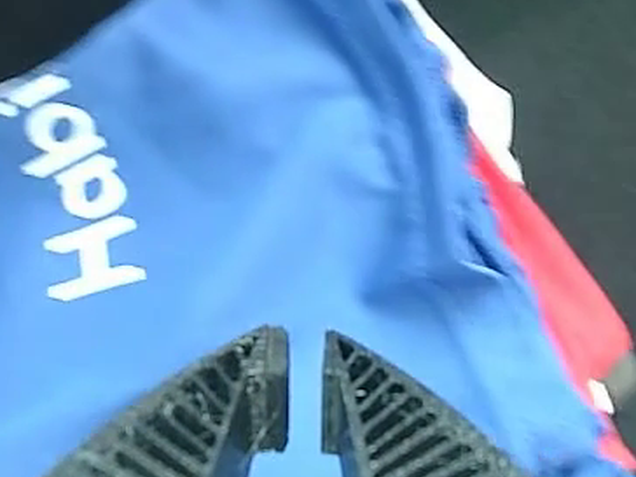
[INFO] sensor-to-pixel (159, 49) distance: 20.0 cm.
[INFO] camera-to-blue shirt at (159, 221) distance: 19.1 cm.
[INFO] z offset pixel (86, 166) from pixel (390, 451): 9.7 cm.
[INFO] viewer distance to the red shirt at (551, 273): 18.3 cm.
[INFO] pixel (149, 282) camera range: 18.7 cm.
[INFO] depth to pixel (458, 254): 17.2 cm.
[INFO] pixel (224, 229) depth estimate: 18.9 cm.
[INFO] depth at pixel (345, 138): 18.7 cm.
